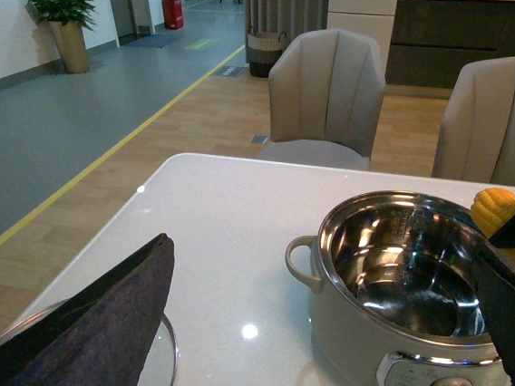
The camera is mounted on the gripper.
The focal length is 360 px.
**I need the approach-axis distance from the fingertips to the corn at (x=495, y=205). I need it in millimetres. No need to be exact.**
180mm ahead.

**How should I move, left or right, to get my gripper in line with the corn at (x=495, y=205)?**
I'm going with right.

